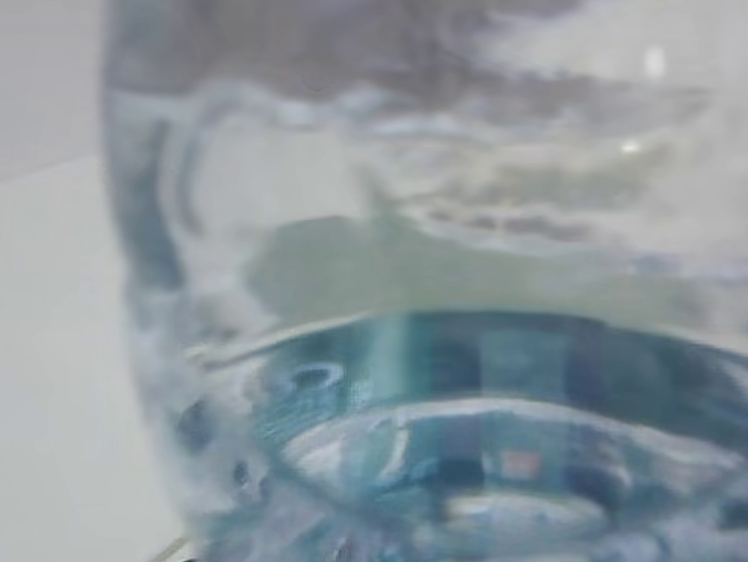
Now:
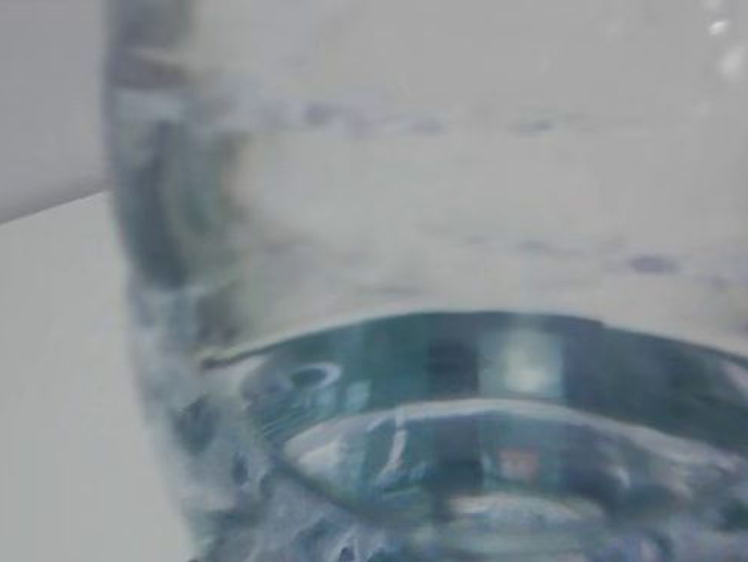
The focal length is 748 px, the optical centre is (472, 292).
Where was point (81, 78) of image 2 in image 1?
out of view
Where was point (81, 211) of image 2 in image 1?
out of view
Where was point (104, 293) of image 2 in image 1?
out of view
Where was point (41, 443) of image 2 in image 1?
out of view
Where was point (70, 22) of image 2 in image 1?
out of view
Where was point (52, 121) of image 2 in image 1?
out of view
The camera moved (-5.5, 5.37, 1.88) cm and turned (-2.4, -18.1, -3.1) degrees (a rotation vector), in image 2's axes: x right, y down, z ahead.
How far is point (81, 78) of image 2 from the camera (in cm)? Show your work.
In image 1: out of view, so can't triangulate
Estimated depth: about 82.5 cm
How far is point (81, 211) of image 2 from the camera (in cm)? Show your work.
In image 1: out of view, so can't triangulate
Estimated depth: about 83.5 cm
